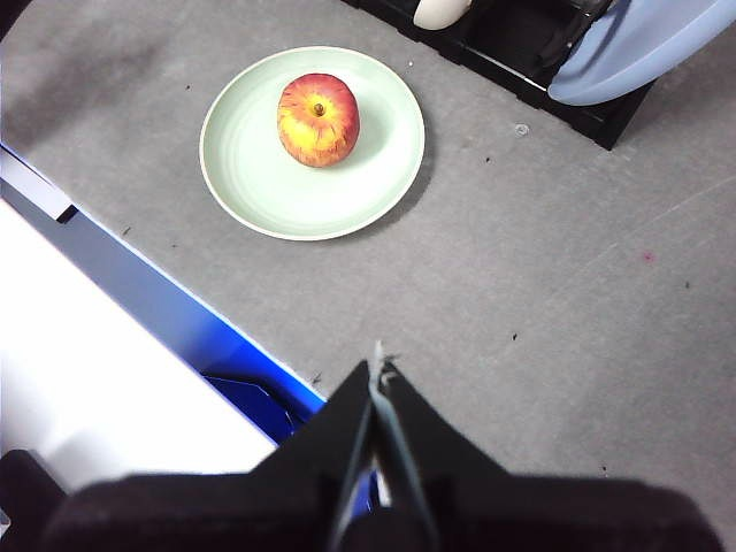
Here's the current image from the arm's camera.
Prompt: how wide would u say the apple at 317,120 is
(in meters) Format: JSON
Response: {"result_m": 0.066}

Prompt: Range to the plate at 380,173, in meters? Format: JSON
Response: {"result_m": 0.463}

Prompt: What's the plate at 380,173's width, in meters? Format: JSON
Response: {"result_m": 0.198}

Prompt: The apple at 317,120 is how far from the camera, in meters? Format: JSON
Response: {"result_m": 0.416}

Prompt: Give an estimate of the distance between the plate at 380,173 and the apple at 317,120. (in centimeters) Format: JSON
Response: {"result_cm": 7.6}

